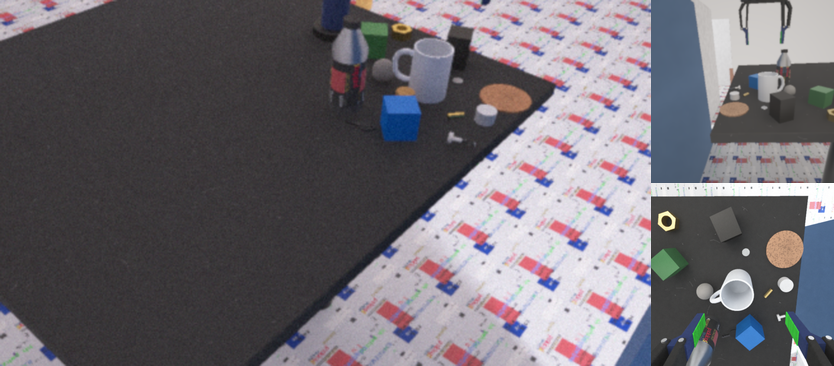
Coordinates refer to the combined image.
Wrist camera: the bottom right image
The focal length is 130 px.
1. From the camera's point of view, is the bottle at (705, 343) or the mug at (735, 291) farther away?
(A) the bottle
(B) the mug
B
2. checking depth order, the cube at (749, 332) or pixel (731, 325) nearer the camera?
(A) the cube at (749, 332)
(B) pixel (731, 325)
A
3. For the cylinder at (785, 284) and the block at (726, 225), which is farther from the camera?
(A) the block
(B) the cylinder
B
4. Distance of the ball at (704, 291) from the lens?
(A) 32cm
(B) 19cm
A
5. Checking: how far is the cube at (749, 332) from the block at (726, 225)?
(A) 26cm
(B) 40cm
A
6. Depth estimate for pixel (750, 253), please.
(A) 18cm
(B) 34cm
B
